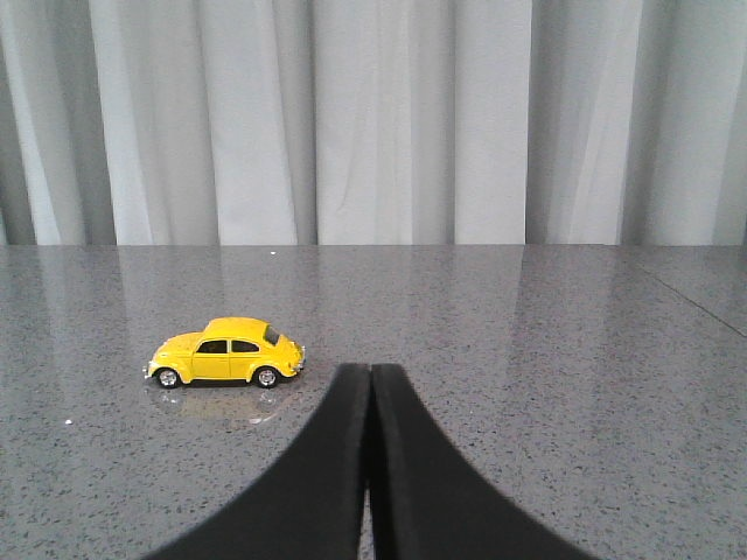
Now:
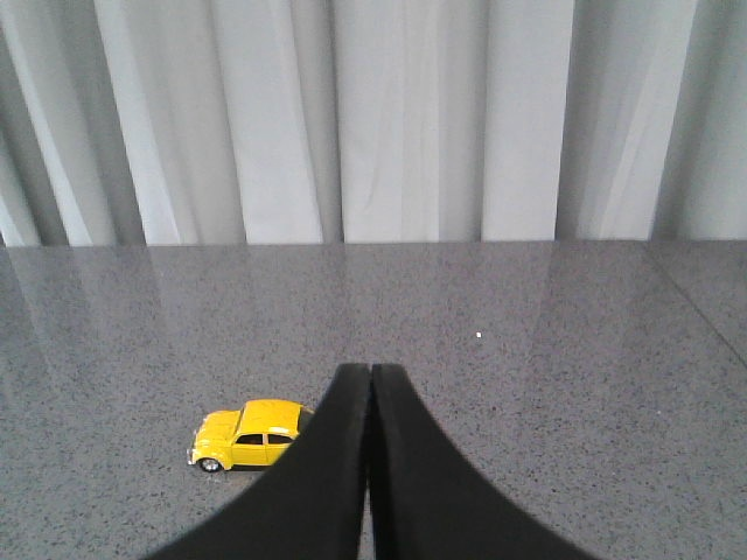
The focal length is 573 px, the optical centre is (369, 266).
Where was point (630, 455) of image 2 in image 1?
[613, 375]
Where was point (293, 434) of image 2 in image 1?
[260, 344]
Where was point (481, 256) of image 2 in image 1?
[455, 257]
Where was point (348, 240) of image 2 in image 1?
[322, 242]
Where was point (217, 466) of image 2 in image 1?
[176, 380]
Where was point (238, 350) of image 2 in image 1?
[205, 309]
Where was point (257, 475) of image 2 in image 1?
[219, 393]
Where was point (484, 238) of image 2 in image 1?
[457, 242]
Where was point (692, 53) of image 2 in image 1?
[641, 63]
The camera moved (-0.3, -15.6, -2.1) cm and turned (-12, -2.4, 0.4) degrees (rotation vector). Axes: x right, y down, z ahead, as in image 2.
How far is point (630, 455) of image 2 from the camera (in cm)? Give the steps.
Match in image 1: (613, 375)
Lens distortion: small
Without the rotation = (613, 375) rotated by (12, 2.4, -0.4) degrees = (638, 253)
Disparity in y = 253 - 455 = -202 px
Pixels from centre = 253 - 266 = -13 px
Depth = (focal length * move down - pixels from centre * move ahead) / disparity = (573 * (-15.6) - (-13) * (-2.1)) / (-202) = (-8938.8 - 27.3) / (-202) = -8966.1 / (-202) = 44.4 cm
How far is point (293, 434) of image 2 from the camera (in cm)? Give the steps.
Match in image 1: (260, 344)
Lens distortion: small
Without the rotation = (260, 344) rotated by (12, 2.4, -0.4) degrees = (286, 224)
Disparity in y = 224 - 434 = -210 px
Pixels from centre = 224 - 266 = -42 px
Depth = (focal length * move down - pixels from centre * move ahead) / disparity = (573 * (-15.6) - (-42) * (-2.1)) / (-210) = (-8938.8 - 88.2) / (-210) = -9027 / (-210) = 43.0 cm
